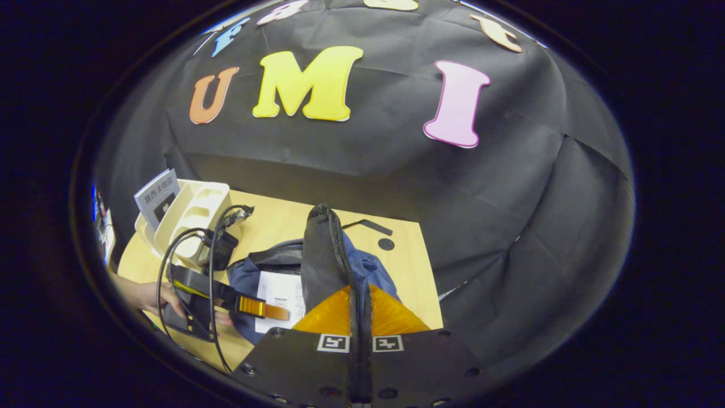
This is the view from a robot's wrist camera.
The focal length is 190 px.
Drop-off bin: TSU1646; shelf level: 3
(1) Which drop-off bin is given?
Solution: TSU1646
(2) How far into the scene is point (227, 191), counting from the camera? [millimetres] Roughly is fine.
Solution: 405
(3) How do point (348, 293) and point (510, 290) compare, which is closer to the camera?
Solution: point (348, 293)
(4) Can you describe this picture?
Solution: A fisheye view shows a gripper over a dark bag on a table, with a cream tray, black cables, a person's hand and colourful letters on a black cloth behind.
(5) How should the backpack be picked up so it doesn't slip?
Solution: Grip a sturdy fold or strap firmly
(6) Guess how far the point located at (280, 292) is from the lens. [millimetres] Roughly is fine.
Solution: 387
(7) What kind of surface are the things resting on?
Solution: They are on a light wooden table.
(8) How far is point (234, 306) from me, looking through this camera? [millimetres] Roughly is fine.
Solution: 204
